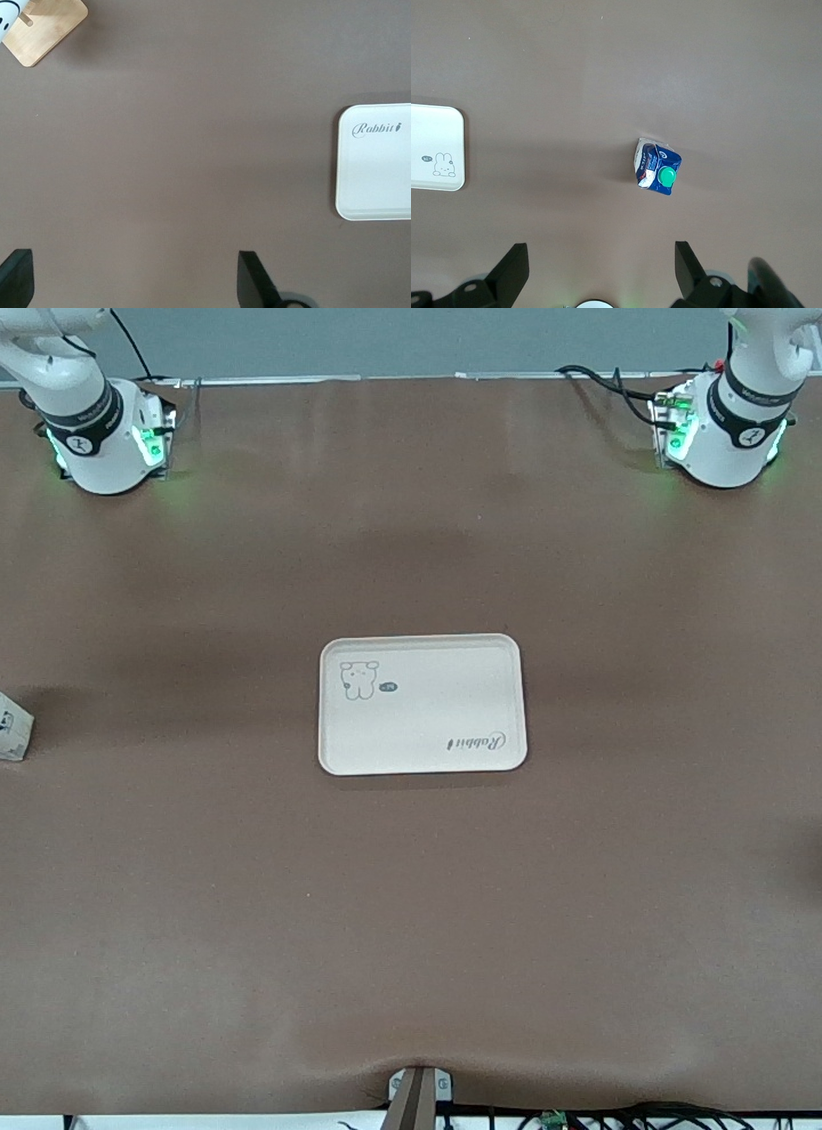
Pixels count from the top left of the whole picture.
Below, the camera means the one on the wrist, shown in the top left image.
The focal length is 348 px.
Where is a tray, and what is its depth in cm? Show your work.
Pixel: (392, 184)
Edge pixels: (388, 104), (388, 219)
Size in the image = 219 − 104 = 115 px
Physical size ≈ 22.0 cm
Distance from the camera = focal length × physical size ÷ size in the image = 348 × 22.0 ÷ 115 = 66.6 cm
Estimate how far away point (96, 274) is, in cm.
71.4
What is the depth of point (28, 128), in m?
0.68
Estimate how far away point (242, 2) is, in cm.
61.7
